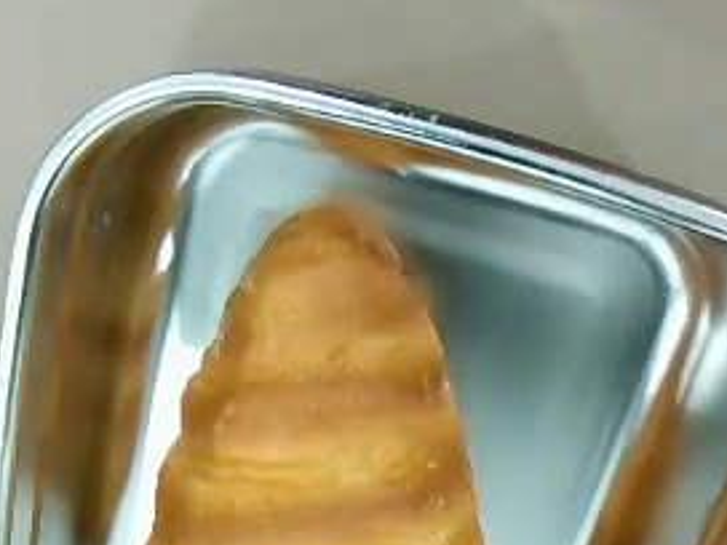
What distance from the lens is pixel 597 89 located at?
0.591ft

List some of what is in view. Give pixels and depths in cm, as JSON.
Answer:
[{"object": "croissant", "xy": [319, 514], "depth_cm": 16.5}]

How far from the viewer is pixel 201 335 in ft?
0.635

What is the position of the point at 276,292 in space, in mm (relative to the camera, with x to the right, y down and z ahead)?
(-15, 3, 167)

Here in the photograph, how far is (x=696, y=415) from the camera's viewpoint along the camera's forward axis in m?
0.176

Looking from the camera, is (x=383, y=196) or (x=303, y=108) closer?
(x=303, y=108)

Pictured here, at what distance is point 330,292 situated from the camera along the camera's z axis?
166mm

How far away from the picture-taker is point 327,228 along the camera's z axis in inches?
6.69

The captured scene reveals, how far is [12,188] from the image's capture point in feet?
0.623

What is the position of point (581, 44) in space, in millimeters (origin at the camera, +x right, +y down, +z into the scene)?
(41, -44, 178)

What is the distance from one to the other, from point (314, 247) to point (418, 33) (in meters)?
0.046

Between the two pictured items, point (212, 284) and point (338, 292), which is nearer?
point (338, 292)

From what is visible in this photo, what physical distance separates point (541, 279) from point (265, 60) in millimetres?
67

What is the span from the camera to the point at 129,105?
0.127 meters

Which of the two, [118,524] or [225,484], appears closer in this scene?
[225,484]

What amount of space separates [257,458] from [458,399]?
4.8cm

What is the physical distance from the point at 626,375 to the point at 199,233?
9.0cm

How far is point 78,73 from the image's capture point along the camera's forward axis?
7.21 inches
